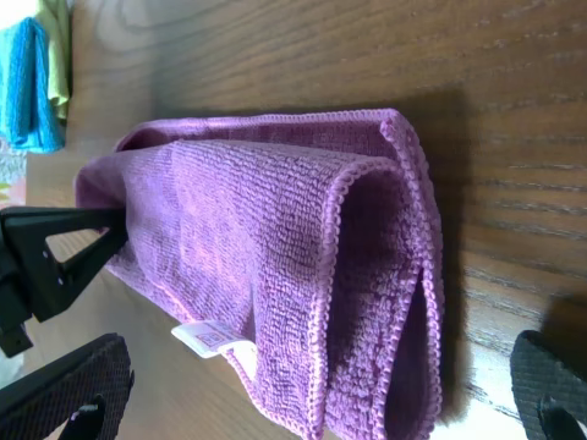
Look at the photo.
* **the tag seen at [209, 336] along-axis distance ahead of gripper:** 38 mm
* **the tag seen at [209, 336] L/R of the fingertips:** left
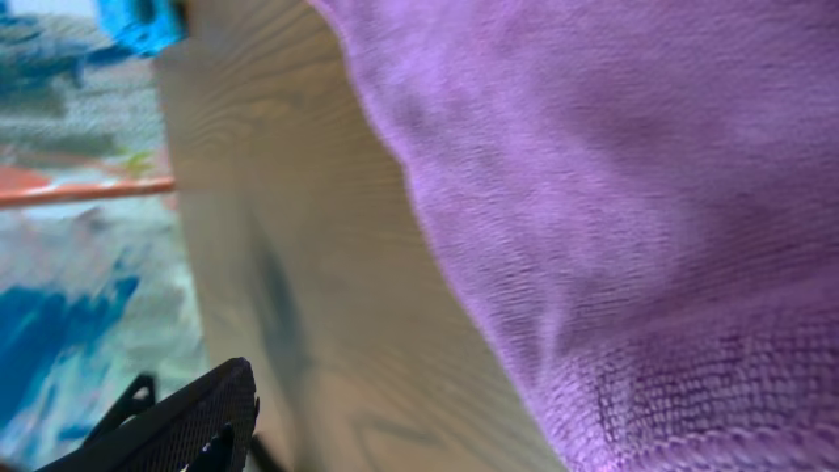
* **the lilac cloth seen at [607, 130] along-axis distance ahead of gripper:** 36 mm
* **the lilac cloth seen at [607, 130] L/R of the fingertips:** right
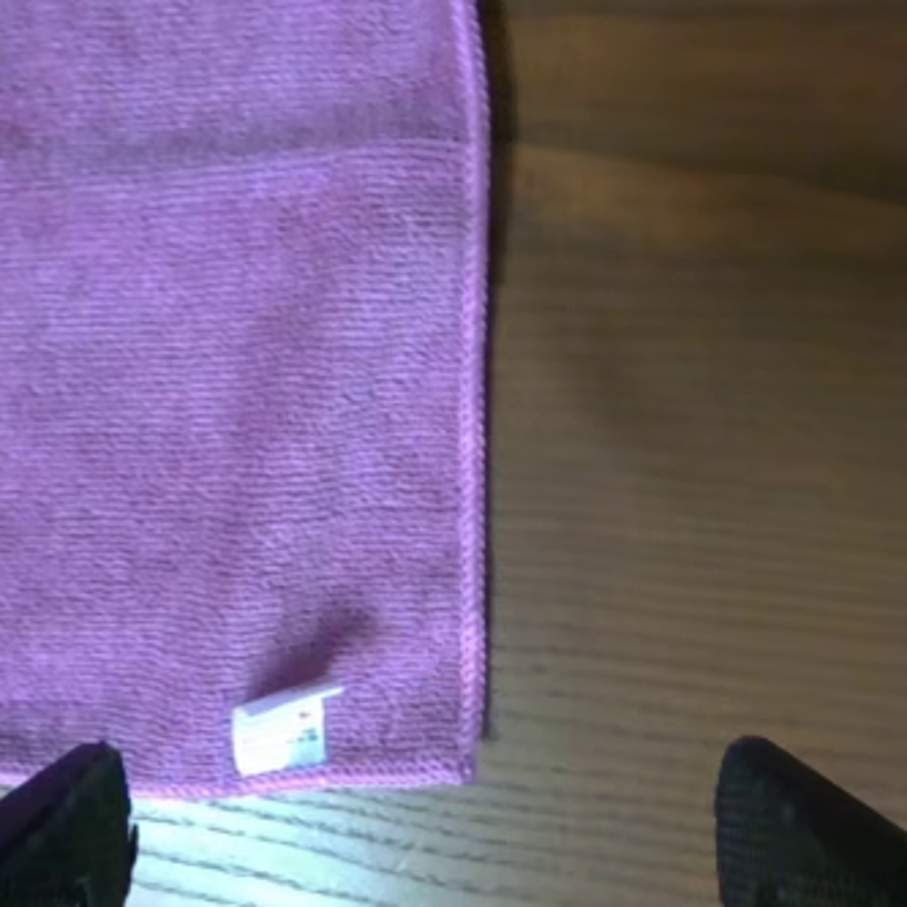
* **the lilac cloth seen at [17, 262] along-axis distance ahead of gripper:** 127 mm
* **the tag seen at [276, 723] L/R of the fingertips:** left
